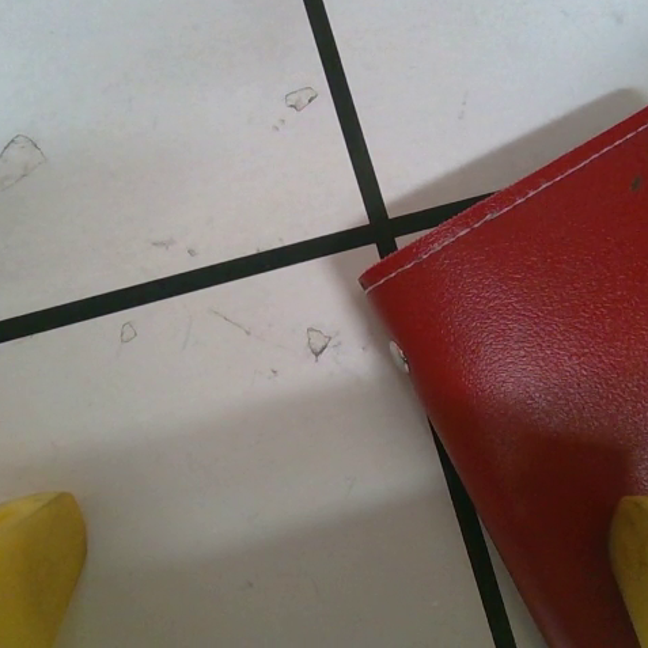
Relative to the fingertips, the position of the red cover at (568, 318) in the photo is higher.
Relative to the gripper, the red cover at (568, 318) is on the right.
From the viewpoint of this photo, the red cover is 9.3 cm away.
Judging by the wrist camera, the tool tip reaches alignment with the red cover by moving up.
